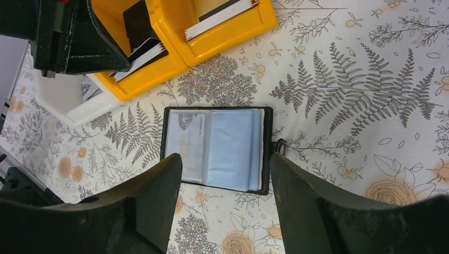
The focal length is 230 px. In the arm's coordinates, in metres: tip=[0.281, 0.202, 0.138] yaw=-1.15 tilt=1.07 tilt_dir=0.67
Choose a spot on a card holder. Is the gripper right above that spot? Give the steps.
Card holder: at (268, 145)
Going straight down, the gripper lands at: (273, 158)
Error right in the picture ≈ -0.004 m
Error up in the picture ≈ 0.016 m
Picture right, in the arm's axes = (cos(yaw), sin(yaw)) = (cos(-1.15), sin(-1.15)) = (0.408, -0.913)
Picture up, in the arm's axes = (-sin(yaw), cos(yaw)) = (0.913, 0.408)
Move = error right × picture right + error up × picture up = -0.004 × (0.408, -0.913) + 0.016 × (0.913, 0.408) = (0.013, 0.010) m
Goal = tip + move = (0.281, 0.202) + (0.013, 0.010) = (0.294, 0.212) m
Distance to move = √(0.013² + 0.010²) = 0.016 m
Lined up (within 0.02 m)? 0.016 < 0.02, so yes
